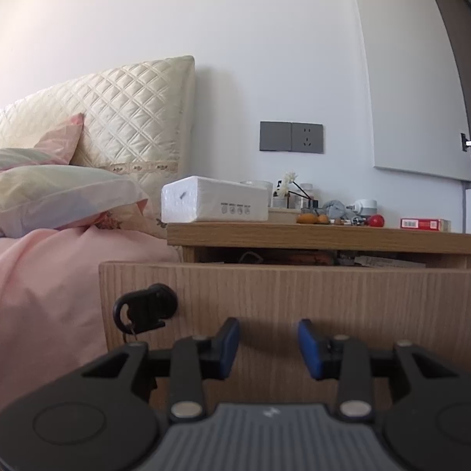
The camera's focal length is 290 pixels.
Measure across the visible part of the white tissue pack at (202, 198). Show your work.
Real size ≈ 15.6 cm
Endpoints: (161, 199), (267, 197)
Apparent size = sqrt((267 - 161)^2 + (199 - 197)^2) = 106 px
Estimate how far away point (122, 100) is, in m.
0.572
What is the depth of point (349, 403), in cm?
6.2
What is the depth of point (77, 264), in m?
0.256
